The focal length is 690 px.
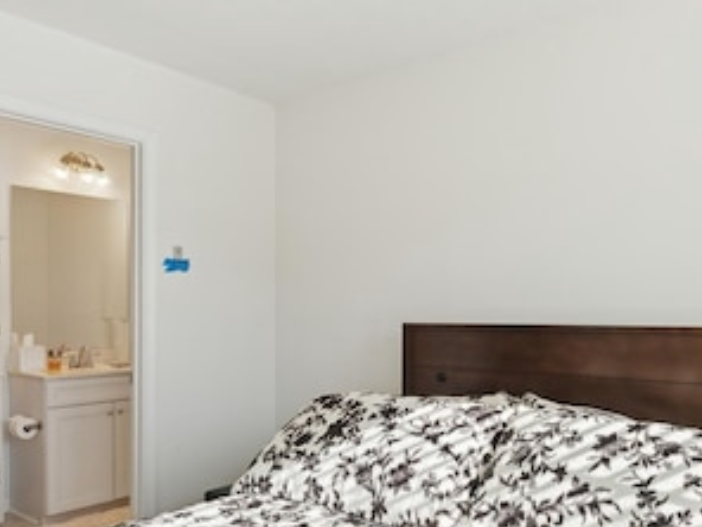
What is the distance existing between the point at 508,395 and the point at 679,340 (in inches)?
23.1

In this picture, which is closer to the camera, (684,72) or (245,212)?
(684,72)

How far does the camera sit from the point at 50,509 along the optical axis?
13.4 ft

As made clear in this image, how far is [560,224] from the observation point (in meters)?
2.52

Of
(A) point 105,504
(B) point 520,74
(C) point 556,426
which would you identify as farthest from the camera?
(A) point 105,504

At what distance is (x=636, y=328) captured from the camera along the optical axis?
7.10ft

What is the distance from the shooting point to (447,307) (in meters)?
2.86

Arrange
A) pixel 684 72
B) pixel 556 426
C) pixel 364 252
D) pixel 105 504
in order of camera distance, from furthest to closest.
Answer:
pixel 105 504, pixel 364 252, pixel 684 72, pixel 556 426

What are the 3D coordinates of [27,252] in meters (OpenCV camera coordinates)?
(-2.13, -0.04, 4.91)

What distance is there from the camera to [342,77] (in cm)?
331

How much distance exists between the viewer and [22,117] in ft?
9.20

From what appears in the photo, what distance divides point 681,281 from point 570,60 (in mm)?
922

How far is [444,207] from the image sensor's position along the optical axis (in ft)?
9.53

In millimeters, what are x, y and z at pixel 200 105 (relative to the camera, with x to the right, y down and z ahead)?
(-679, -715, 3402)

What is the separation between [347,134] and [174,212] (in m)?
0.87

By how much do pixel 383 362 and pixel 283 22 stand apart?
144 cm

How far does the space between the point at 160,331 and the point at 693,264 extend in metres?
2.22

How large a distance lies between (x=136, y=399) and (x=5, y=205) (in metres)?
1.98

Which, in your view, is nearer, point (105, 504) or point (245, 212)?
point (245, 212)

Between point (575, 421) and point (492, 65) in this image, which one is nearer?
point (575, 421)

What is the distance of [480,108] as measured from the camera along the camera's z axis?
281cm

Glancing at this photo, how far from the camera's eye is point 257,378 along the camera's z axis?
353 centimetres

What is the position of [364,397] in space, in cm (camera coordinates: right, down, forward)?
(5, 48, 241)
